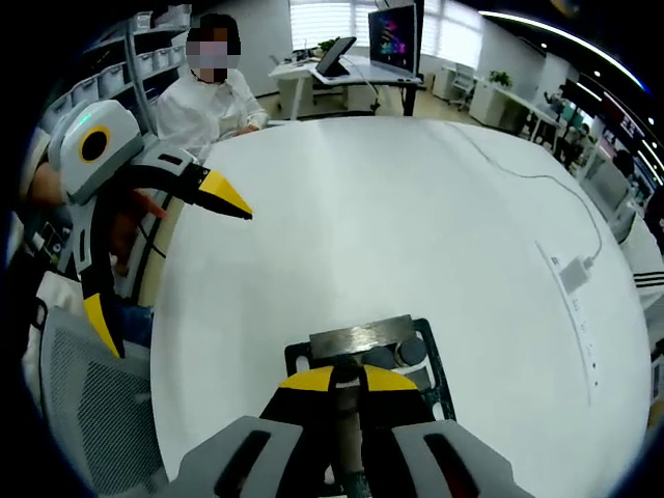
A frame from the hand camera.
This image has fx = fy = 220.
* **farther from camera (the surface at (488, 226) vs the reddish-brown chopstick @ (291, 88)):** no reddish-brown chopstick in this image
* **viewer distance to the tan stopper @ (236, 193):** can't see any tan stopper
